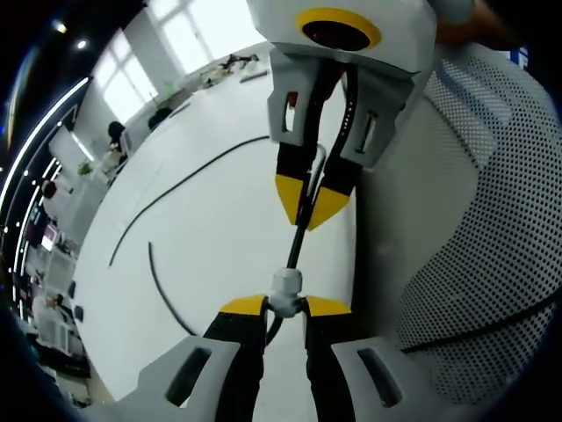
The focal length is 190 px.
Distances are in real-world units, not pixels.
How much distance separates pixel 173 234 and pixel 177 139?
1.581ft

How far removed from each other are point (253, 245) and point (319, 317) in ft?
0.578

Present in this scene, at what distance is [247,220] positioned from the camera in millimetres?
273

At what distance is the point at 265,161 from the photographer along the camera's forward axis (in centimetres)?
33.9

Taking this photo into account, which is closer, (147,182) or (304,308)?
(304,308)

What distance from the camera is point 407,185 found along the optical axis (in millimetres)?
224

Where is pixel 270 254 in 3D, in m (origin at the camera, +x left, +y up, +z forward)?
(0.018, -0.053, 0.232)

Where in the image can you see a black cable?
(303, 224)

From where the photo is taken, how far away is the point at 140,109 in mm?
2128

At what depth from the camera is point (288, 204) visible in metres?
0.136

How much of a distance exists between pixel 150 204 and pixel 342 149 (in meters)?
0.488

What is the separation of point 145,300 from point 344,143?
380 millimetres

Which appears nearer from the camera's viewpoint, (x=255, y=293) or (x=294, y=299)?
(x=294, y=299)

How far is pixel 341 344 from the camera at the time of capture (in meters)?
0.057

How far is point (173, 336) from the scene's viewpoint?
0.640 feet

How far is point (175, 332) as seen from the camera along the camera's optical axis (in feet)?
0.650

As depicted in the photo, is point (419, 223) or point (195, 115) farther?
point (195, 115)

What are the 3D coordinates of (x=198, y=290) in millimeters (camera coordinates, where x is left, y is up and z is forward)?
(121, -111, 229)

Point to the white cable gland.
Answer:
[285, 291]
